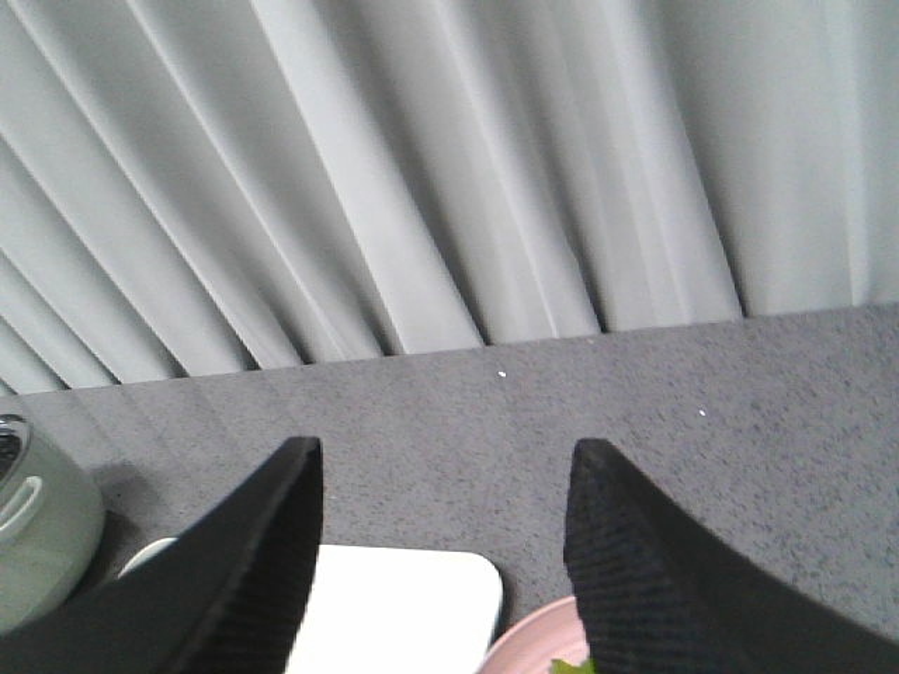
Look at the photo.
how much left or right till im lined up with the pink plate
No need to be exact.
6 cm to the right
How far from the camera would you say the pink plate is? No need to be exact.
43 cm
